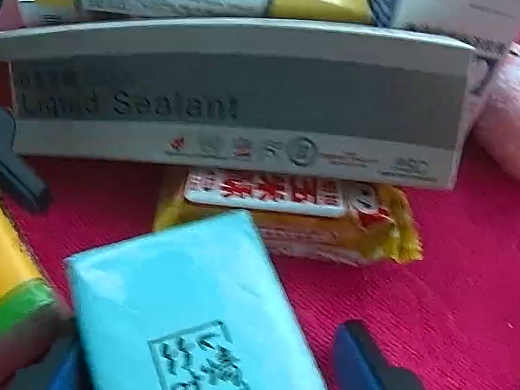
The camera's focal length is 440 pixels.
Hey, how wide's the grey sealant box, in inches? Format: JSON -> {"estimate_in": 1.7}
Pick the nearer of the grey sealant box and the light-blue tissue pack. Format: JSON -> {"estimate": "light-blue tissue pack"}
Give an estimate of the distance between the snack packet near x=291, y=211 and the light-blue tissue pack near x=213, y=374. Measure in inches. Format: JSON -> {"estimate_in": 2.0}
